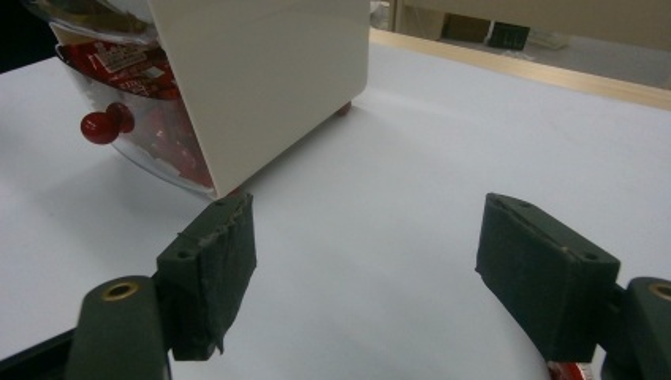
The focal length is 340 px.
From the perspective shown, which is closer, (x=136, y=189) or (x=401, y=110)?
(x=136, y=189)

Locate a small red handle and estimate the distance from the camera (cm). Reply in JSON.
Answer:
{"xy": [102, 124], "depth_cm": 18.0}

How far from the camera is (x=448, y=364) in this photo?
0.145 metres

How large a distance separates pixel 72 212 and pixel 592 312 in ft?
0.859

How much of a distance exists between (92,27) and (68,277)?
4.98 inches

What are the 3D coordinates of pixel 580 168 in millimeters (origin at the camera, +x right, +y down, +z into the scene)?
(166, -15, 231)

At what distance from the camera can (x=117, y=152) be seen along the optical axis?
0.845 ft

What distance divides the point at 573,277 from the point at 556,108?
27.4 cm

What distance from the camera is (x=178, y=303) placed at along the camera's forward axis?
6.8 cm

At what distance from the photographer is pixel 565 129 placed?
263mm

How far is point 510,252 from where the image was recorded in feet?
0.274

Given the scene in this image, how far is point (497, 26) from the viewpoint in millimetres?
1893

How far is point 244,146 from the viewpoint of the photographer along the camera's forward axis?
191mm

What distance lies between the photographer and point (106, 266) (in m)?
0.184

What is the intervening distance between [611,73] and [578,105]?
1839 mm

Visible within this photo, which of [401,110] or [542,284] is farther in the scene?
[401,110]

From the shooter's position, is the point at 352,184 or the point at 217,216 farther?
the point at 352,184

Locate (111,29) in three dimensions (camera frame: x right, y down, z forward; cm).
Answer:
(-9.6, -7.0, 14.6)
